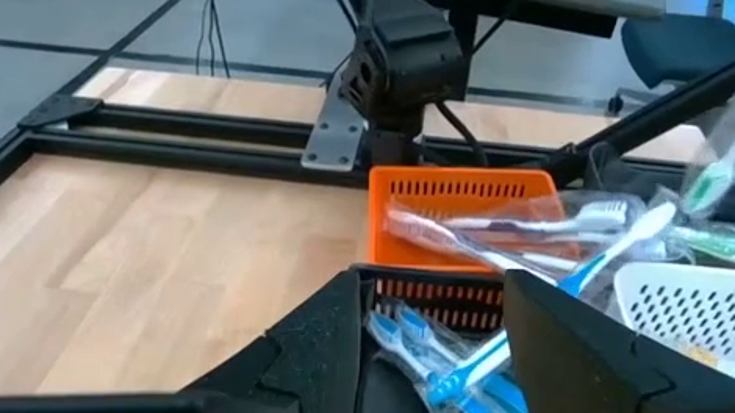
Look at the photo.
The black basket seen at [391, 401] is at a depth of 32.7 centimeters.
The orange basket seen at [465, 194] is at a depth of 42.9 centimeters.
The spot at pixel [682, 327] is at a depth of 33.3 centimeters.
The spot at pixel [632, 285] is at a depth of 31.5 centimeters.
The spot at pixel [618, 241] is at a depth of 31.9 centimeters.
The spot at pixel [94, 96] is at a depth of 58.1 centimeters.
